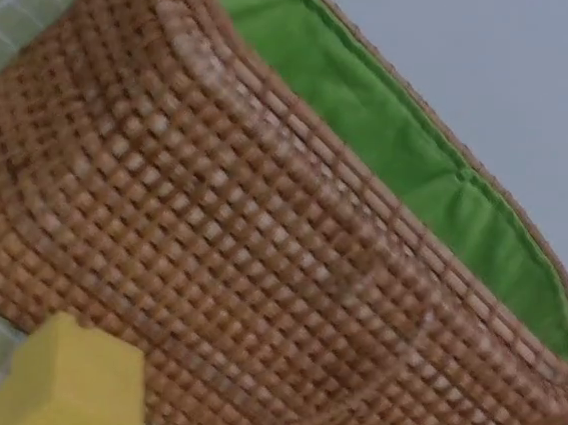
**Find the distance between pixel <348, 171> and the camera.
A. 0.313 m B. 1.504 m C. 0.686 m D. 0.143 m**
A

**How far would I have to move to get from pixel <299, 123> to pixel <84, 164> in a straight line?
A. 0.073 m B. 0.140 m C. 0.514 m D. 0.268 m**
A

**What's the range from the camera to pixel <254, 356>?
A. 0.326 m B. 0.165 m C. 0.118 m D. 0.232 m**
A

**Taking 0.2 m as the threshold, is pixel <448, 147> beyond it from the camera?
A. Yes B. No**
A

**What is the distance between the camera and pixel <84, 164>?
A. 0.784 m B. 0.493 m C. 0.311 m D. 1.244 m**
C

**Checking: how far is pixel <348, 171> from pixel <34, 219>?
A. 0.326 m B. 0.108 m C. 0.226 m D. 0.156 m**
B

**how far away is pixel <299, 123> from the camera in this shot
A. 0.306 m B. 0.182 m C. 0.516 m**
A

